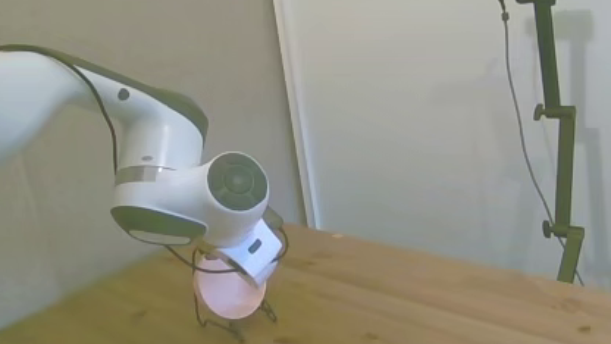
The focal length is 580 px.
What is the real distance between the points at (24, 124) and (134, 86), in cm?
16.0
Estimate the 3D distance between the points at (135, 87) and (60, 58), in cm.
9.4
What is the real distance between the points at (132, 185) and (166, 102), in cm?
10.8
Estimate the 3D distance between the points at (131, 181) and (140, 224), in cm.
4.9
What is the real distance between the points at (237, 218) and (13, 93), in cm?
25.7
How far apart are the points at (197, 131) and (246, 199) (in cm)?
12.2
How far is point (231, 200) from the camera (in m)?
0.63
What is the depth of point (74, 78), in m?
0.58
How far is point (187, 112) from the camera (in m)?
0.69
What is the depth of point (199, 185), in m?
0.63
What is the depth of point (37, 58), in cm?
54.7
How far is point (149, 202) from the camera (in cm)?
63.5
